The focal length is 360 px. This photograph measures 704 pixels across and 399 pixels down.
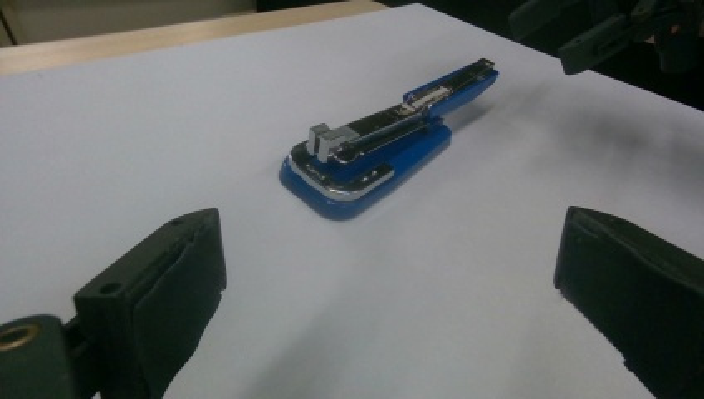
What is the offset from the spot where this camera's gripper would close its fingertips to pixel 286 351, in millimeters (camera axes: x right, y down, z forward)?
(-37, 55, 34)

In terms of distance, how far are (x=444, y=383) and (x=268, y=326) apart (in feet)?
0.253

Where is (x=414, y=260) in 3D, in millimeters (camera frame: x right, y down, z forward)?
(33, 32, 192)

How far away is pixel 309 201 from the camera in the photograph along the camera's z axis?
0.676 ft

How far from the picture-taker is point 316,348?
150mm

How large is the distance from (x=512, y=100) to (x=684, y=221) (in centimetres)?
17.1

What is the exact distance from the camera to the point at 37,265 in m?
0.157

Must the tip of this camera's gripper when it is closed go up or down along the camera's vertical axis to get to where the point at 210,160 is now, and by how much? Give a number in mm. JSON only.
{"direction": "up", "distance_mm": 32}

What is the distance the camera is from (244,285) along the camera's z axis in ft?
0.544

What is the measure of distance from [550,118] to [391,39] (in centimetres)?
20.0

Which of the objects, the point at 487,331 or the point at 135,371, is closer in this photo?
the point at 135,371

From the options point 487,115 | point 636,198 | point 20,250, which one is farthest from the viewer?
point 487,115

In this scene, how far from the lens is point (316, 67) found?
0.339 m

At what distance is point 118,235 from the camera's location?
17.4cm

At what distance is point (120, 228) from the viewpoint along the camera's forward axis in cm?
17.7

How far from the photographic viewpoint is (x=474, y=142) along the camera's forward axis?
0.288 meters

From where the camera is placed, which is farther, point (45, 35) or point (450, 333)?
point (45, 35)

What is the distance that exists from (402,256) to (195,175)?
0.423 feet

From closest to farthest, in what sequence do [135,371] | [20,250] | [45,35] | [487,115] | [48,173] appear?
1. [135,371]
2. [20,250]
3. [48,173]
4. [487,115]
5. [45,35]

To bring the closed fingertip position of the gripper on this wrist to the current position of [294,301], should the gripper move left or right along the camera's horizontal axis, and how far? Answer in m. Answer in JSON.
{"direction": "left", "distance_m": 0.036}

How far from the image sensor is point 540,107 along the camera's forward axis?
1.162 feet

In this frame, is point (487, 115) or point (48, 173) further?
point (487, 115)

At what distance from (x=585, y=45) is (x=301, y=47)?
9.80 inches

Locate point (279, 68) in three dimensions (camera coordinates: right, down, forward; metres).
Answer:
(-0.065, -0.118, 0.325)

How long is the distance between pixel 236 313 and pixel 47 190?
0.126 metres

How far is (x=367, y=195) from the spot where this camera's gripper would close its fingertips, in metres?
0.095

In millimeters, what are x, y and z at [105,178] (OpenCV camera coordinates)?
(-137, -12, 199)
